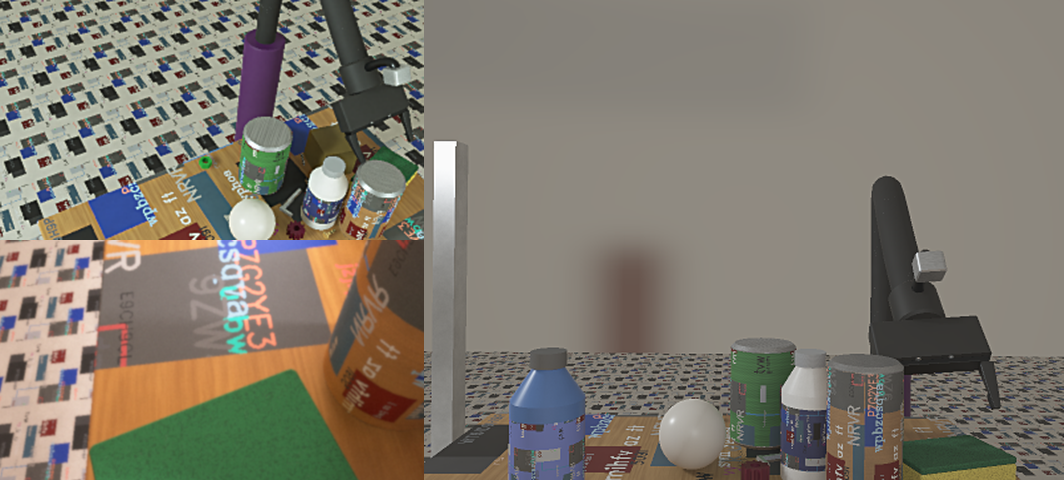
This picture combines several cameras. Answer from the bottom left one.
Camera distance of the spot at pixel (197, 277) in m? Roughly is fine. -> 0.25 m
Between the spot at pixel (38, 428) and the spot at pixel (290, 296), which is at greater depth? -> The spot at pixel (38, 428)
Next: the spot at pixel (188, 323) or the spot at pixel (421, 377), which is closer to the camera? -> The spot at pixel (421, 377)
